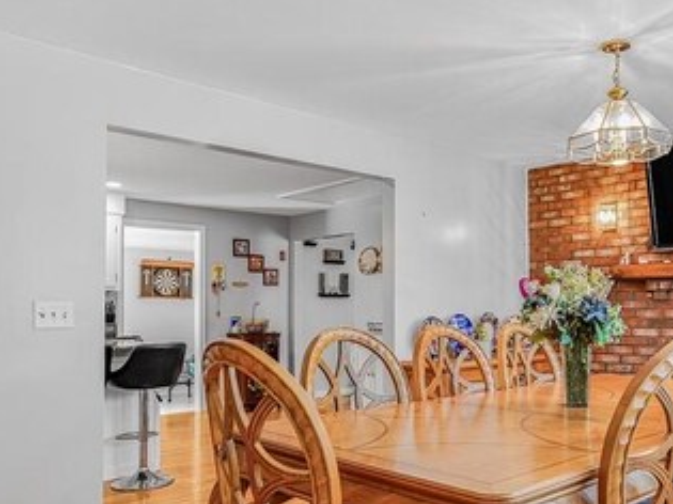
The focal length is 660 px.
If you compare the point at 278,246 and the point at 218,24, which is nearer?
the point at 218,24

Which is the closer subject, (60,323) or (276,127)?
(60,323)

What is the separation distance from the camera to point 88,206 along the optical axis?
3.10 meters

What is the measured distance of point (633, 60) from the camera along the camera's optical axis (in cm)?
296

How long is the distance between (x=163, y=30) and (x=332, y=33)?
2.22ft

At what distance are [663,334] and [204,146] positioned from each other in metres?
3.10

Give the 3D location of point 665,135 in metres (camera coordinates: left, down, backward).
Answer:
(-1.38, -0.49, -2.64)

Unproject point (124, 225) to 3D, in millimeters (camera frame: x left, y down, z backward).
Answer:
(2023, -227, -6890)

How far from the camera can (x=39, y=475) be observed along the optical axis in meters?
2.86

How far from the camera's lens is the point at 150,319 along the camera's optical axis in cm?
760

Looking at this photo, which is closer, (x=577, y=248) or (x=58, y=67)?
(x=58, y=67)

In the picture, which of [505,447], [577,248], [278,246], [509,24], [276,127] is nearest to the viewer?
[505,447]

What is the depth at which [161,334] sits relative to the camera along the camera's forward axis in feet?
25.1

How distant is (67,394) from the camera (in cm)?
297

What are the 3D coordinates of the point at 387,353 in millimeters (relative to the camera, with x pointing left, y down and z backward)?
(-184, 355, -2247)

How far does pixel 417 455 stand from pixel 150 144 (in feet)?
12.1

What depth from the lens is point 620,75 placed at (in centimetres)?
317

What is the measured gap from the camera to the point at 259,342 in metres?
7.60

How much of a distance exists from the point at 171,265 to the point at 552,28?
232 inches

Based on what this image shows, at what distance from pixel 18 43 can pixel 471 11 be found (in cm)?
184

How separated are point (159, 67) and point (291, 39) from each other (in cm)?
71

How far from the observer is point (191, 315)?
775 cm

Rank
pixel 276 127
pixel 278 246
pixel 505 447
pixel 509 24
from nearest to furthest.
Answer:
pixel 505 447 → pixel 509 24 → pixel 276 127 → pixel 278 246
